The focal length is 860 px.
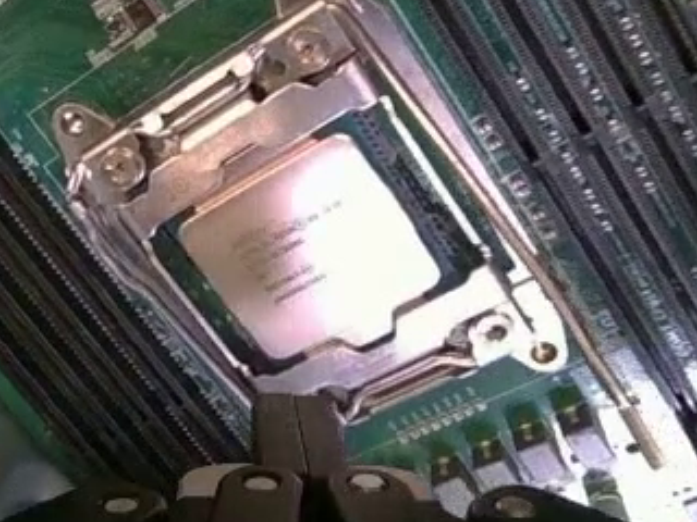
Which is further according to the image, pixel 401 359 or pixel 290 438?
pixel 401 359

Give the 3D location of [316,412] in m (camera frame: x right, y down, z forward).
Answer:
(-0.006, 0.025, 0.144)

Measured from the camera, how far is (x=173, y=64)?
0.538 feet

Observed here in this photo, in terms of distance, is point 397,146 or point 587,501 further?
point 587,501

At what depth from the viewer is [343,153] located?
0.536 ft

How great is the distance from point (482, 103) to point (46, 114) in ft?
0.287

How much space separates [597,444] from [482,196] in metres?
0.062

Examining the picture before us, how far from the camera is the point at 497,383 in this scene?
0.637 feet

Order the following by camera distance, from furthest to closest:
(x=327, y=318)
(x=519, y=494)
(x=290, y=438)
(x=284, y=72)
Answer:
(x=327, y=318)
(x=284, y=72)
(x=290, y=438)
(x=519, y=494)

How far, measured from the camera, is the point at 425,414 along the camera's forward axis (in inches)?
7.85

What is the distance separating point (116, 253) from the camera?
182mm

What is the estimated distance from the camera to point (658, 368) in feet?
0.615

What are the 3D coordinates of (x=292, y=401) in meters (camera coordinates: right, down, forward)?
(-0.010, 0.023, 0.147)

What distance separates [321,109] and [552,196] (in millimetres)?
47

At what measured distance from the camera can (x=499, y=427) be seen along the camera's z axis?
20.0 centimetres

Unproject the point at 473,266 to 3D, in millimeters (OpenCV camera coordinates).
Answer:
(24, 1, 176)

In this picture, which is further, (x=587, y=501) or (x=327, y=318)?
(x=587, y=501)

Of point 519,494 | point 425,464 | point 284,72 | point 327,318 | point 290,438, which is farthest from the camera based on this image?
point 425,464

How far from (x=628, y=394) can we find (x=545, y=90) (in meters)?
0.072

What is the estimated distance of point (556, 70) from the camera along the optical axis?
0.159 m

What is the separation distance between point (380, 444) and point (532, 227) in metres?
0.063

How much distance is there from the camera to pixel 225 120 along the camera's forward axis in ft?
0.533

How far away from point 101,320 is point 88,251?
17 millimetres
